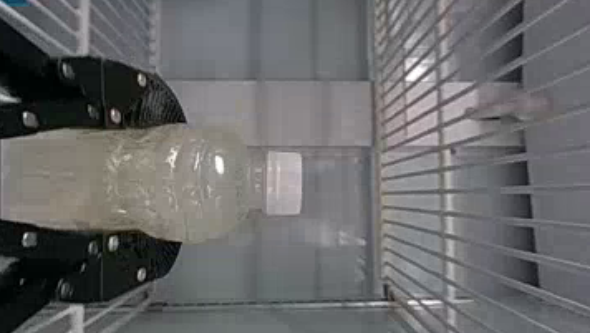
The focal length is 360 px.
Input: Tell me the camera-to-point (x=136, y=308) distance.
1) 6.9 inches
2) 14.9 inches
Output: 2
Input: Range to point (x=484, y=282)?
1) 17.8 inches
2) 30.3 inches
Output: 1
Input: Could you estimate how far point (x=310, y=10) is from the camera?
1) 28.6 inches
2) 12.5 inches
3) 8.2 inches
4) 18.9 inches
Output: 4
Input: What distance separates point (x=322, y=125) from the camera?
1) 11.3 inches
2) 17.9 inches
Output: 2
